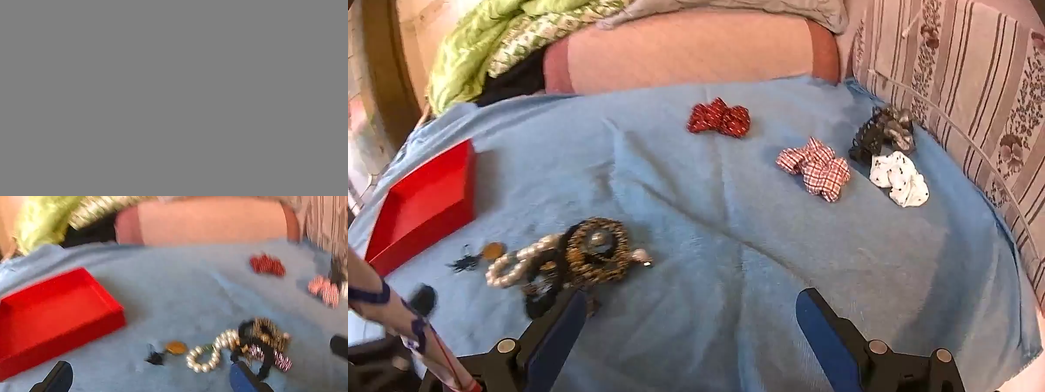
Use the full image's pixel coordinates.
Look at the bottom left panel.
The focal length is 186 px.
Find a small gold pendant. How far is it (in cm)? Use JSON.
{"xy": [176, 347], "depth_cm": 23.8}
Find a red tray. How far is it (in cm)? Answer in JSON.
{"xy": [53, 318], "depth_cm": 32.0}
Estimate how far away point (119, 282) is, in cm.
42.4
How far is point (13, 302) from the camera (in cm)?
35.9
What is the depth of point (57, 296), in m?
0.39
